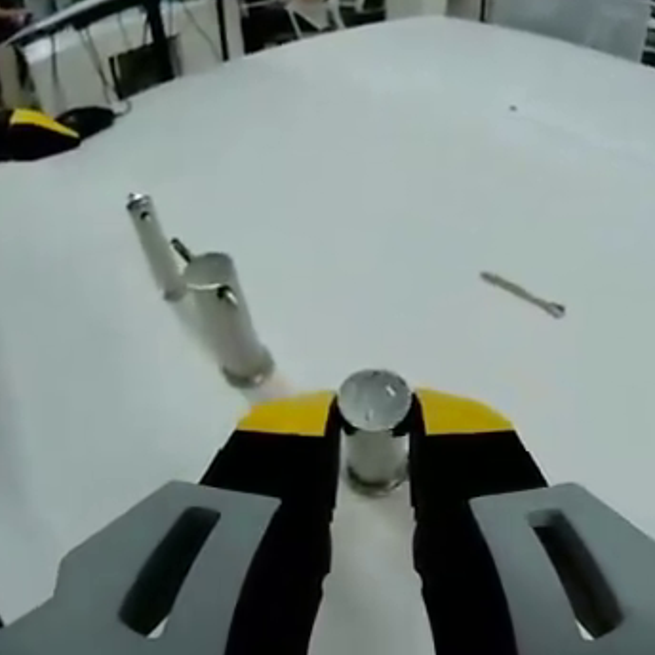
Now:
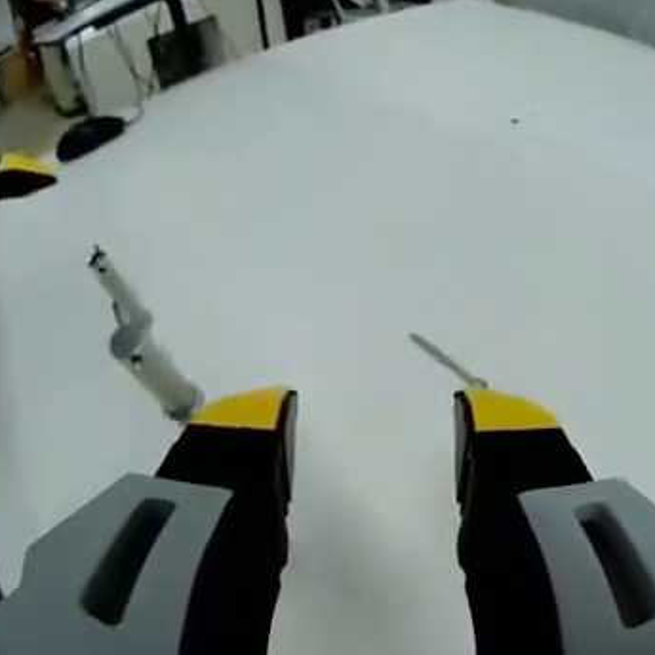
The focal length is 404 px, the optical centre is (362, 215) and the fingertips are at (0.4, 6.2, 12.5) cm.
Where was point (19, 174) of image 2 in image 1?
[34, 130]
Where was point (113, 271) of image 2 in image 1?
[155, 218]
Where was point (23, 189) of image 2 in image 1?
[33, 153]
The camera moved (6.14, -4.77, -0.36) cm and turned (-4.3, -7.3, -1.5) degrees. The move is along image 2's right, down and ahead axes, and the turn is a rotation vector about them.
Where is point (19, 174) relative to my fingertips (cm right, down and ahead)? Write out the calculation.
Match in image 1: (34, 130)
Lens distortion: too large to triangulate
Estimated depth ~ 19.8 cm
Right of the camera ~ -23.0 cm
Down from the camera ~ -2.8 cm
Offset = (right, down, depth) - fingertips = (-23.0, -2.8, 19.8) - (0.4, 6.2, 12.5) = (-23.4, -9.0, 7.3) cm
Between the fingers? no
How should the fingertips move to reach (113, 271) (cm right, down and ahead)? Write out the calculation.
Match in image 1: (155, 218)
Lens distortion: too large to triangulate
Estimated depth ~ 20.3 cm
Right of the camera ~ -14.6 cm
Down from the camera ~ 3.3 cm
Offset = (right, down, depth) - fingertips = (-14.6, 3.3, 20.3) - (0.4, 6.2, 12.5) = (-15.0, -2.9, 7.8) cm
Between the fingers? no
